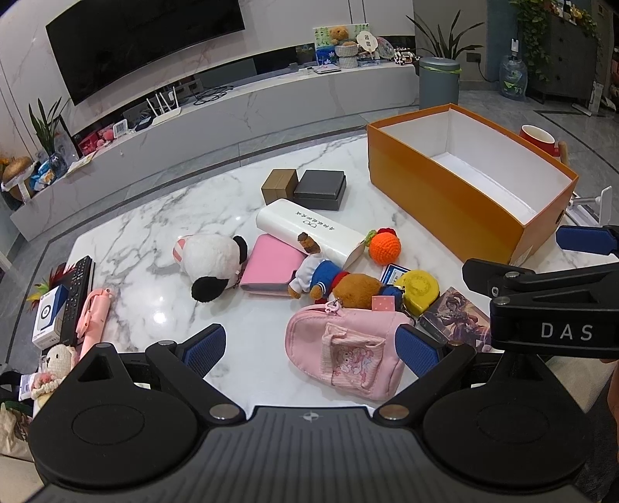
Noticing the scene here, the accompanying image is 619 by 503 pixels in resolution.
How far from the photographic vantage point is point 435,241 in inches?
15.20

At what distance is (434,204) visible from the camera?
362 millimetres

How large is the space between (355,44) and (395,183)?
153.6 centimetres

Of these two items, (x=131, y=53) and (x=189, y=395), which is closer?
(x=189, y=395)

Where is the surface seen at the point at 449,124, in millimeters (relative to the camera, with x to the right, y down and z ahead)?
(274, -254, 469)

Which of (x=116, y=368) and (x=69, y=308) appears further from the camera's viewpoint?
(x=69, y=308)

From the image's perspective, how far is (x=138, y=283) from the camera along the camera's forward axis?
404mm

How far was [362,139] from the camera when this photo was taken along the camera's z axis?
22.81 inches

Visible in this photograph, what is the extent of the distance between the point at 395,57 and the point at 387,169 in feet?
5.137

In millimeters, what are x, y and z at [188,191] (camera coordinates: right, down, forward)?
(-251, -133, 553)

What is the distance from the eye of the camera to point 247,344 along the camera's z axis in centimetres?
32.4

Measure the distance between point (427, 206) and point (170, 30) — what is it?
1.680 meters

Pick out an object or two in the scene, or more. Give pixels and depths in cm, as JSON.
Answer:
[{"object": "brown box", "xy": [279, 185], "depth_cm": 43.4}, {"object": "long white case", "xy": [313, 230], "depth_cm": 38.0}, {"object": "yellow tape measure", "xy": [420, 290], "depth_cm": 32.2}, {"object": "blue outfit", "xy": [329, 278], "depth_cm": 31.4}, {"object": "panda plush", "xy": [211, 266], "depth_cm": 34.0}, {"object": "pink pouch", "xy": [346, 350], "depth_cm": 25.2}]

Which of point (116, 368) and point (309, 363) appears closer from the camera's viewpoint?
point (116, 368)

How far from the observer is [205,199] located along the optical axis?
0.519 m

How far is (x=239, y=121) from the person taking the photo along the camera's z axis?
147.9 cm

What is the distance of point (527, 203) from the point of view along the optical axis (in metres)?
0.382

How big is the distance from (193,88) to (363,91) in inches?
40.64
